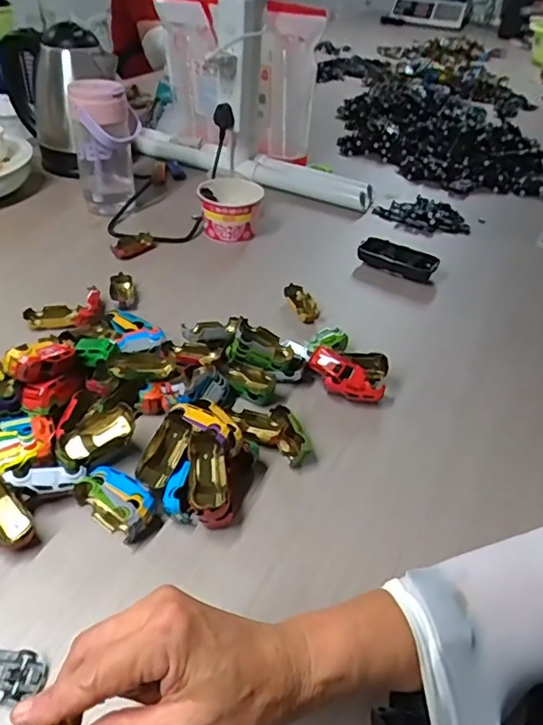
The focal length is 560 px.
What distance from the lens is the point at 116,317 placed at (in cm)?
63.3

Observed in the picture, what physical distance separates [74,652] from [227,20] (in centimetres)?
85.1

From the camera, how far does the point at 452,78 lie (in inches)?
40.04

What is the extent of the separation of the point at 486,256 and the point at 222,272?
0.37m

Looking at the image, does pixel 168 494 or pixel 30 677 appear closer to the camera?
pixel 30 677

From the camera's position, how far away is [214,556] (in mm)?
445

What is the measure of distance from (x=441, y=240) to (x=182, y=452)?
51.8cm

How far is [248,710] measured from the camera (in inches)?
10.70

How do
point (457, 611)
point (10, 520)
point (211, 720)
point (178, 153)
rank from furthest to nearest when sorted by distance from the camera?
point (178, 153) > point (10, 520) > point (457, 611) > point (211, 720)

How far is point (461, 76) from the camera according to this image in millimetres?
997

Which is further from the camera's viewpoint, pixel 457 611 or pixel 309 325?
pixel 309 325

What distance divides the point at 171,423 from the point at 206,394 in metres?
0.07

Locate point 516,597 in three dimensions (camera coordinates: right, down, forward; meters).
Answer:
(0.150, 0.143, 0.343)

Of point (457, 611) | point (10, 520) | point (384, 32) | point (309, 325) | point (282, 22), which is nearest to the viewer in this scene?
point (457, 611)

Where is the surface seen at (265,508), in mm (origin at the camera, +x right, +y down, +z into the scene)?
(-5, 124, 477)

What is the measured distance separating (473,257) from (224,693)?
67.3 cm

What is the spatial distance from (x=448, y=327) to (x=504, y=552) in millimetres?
425

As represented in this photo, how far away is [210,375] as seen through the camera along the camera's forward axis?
0.56 metres

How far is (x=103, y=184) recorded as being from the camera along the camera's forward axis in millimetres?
876

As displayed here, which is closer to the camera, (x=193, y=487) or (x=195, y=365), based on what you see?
(x=193, y=487)

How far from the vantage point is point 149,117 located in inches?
45.78

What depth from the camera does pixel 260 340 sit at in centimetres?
59.0

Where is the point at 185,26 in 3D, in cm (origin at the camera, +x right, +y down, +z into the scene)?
(-14.3, -56.2, 94.3)
